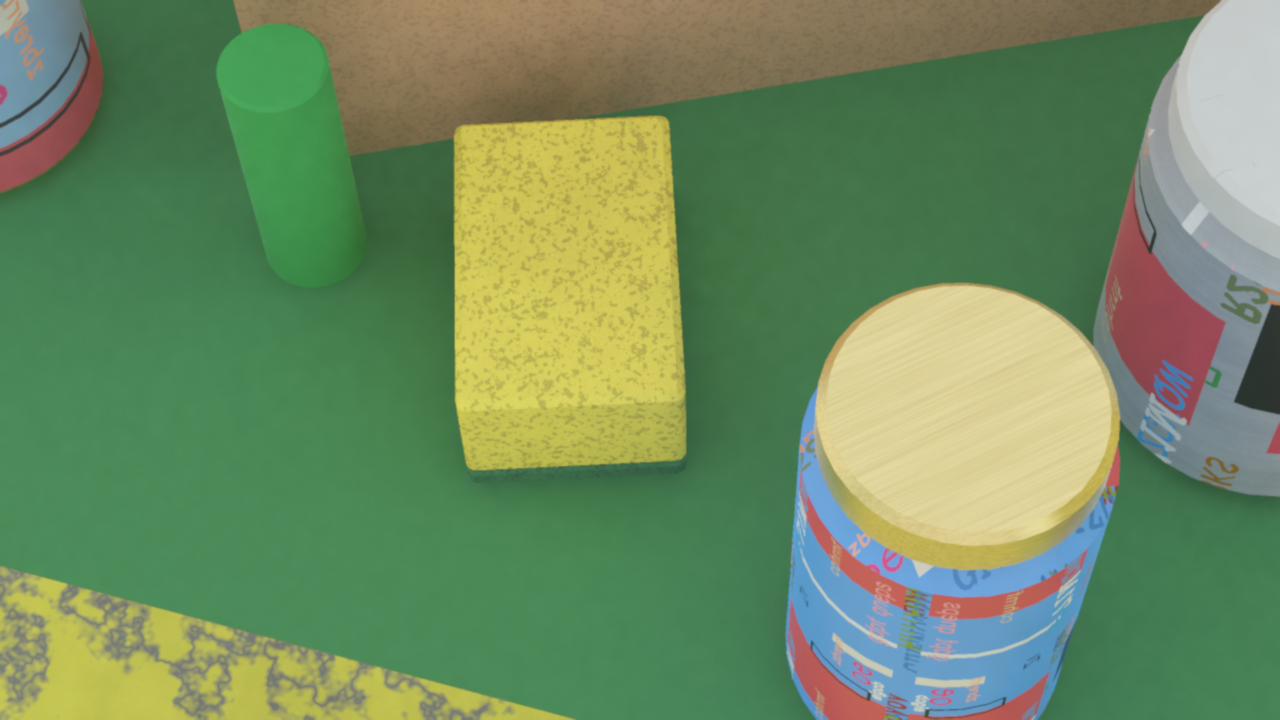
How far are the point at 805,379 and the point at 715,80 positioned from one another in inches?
3.80

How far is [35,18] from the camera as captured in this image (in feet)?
2.05

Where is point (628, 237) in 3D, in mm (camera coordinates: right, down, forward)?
(-3, -31, 606)

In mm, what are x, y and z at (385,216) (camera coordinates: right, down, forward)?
(-70, -40, 660)

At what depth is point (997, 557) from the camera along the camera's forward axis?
18.77 inches

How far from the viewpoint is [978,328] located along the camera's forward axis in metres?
0.49

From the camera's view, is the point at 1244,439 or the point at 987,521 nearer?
the point at 987,521

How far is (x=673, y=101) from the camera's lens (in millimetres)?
678

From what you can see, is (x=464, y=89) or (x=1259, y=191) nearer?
(x=1259, y=191)

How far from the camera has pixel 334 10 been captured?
0.62 metres

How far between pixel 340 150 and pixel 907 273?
6.14 inches

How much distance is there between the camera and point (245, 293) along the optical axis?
0.65 meters

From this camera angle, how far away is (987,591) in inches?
19.10

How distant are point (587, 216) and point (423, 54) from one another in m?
0.07

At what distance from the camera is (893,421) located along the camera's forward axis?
48.4cm

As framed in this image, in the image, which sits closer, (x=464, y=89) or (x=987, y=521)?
(x=987, y=521)

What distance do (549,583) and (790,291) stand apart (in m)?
0.11

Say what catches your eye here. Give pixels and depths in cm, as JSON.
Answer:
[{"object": "jar", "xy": [948, 508], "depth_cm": 47.4}]
